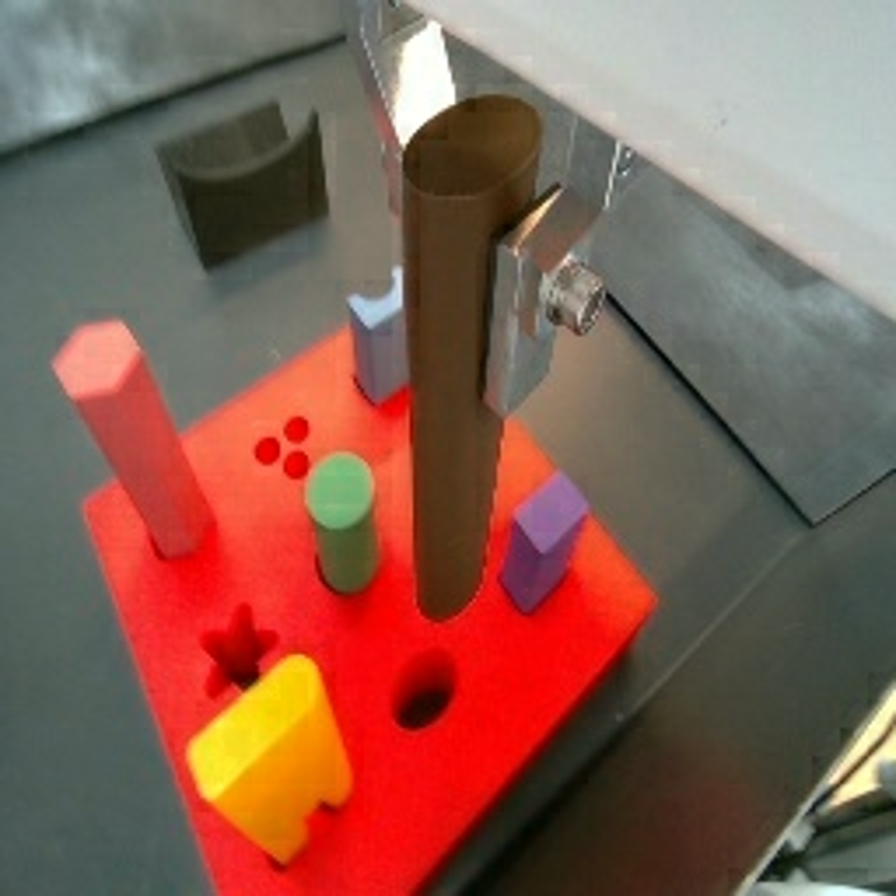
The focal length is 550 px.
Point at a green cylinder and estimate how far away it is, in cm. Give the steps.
Location: (341, 491)
Edge pixels: (317, 524), (373, 521)
Apparent span = sqrt((373 - 317)^2 + (524 - 521)^2) = 56 px
Actual span: about 2.6 cm
Depth = focal length * actual span / apparent span = 550 * 2.6 / 56 = 25.5 cm
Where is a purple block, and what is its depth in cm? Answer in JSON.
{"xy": [547, 523], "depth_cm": 25.3}
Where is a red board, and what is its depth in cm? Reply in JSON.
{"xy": [512, 680], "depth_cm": 27.1}
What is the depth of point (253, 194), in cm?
45.9
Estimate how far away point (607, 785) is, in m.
0.26
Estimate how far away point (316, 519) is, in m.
0.25
